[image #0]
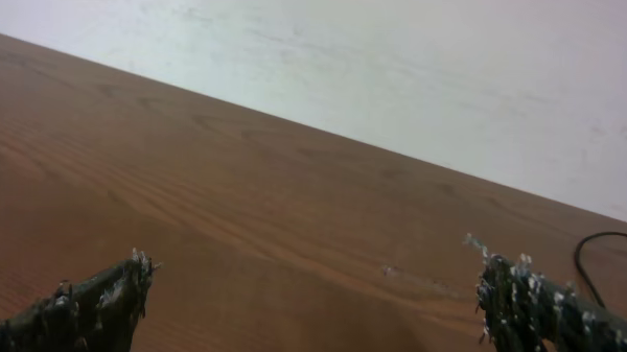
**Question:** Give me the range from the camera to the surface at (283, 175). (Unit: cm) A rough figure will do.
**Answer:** 48

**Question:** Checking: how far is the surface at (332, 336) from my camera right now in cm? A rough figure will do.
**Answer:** 28

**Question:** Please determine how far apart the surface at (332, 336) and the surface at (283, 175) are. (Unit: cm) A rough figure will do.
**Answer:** 25

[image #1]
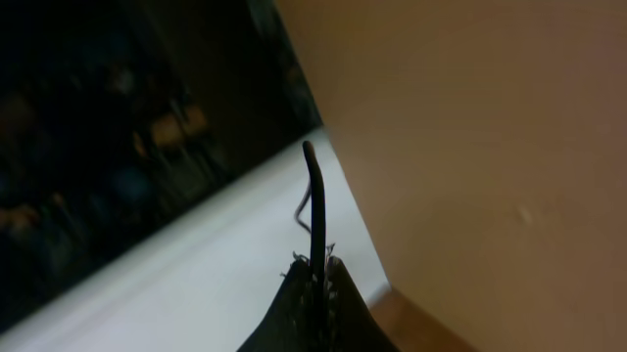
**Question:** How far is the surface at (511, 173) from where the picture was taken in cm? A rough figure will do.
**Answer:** 29

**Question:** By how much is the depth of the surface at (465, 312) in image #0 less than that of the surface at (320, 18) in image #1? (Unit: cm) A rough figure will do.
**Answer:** 6

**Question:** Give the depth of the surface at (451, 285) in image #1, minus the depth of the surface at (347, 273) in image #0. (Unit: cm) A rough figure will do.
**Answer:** 14

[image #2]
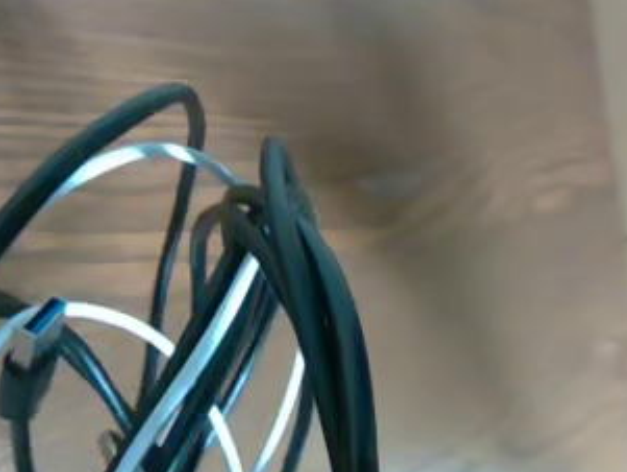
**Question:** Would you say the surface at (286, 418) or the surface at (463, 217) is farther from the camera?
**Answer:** surface at (463, 217)

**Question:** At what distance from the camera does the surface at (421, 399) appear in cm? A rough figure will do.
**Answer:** 48

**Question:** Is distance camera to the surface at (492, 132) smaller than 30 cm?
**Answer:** No

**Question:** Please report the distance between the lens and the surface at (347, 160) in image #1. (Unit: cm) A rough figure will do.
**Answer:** 54

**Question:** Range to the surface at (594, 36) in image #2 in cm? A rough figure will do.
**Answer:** 86

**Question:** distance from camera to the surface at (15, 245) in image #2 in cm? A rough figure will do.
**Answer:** 29

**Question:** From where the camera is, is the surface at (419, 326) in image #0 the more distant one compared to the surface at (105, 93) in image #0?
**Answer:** No

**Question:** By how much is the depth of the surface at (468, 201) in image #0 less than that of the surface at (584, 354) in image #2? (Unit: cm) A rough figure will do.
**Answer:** 20

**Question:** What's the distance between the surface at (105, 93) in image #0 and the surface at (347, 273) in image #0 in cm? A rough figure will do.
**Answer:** 53

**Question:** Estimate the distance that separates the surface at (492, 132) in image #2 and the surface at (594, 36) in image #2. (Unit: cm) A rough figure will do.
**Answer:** 35

